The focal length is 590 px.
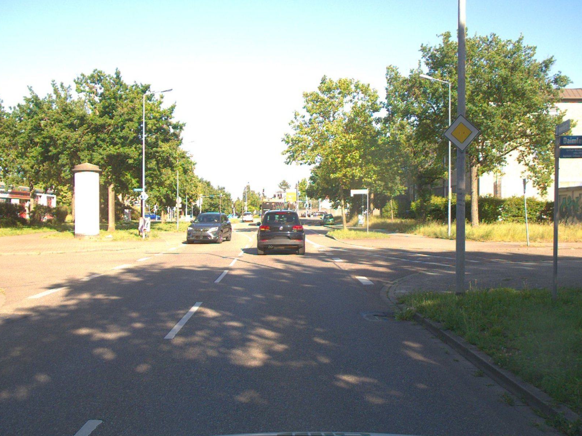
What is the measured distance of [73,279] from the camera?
600 inches

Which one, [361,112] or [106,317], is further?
[361,112]

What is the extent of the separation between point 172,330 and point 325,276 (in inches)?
291

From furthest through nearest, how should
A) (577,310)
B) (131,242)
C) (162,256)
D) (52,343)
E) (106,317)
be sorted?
(131,242) > (162,256) > (106,317) > (577,310) > (52,343)

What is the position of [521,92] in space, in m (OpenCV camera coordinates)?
(13.69, -7.13, 34.83)

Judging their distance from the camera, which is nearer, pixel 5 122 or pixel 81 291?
pixel 81 291

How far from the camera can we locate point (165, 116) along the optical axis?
40.6 meters

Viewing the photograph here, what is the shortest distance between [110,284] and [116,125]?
26.2m

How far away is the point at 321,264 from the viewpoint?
1813 cm

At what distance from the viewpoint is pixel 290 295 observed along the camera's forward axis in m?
11.4

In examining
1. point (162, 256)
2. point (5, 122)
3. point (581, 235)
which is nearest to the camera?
point (162, 256)

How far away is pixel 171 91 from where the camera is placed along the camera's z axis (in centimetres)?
3546

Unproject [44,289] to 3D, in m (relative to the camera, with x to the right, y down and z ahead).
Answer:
(-5.49, 1.51, 13.14)

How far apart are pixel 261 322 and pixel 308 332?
0.92 m

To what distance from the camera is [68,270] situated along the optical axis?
17.7 metres

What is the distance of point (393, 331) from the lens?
8011 mm

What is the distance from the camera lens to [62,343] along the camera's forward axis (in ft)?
23.8

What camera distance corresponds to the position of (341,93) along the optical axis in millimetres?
41124

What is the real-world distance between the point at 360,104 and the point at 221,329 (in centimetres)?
3316

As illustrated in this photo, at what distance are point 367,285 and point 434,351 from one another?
619 centimetres

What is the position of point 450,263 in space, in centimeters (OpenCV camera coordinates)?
(494, 134, 1821)

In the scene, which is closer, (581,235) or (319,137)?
(581,235)

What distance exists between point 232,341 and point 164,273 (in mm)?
9085
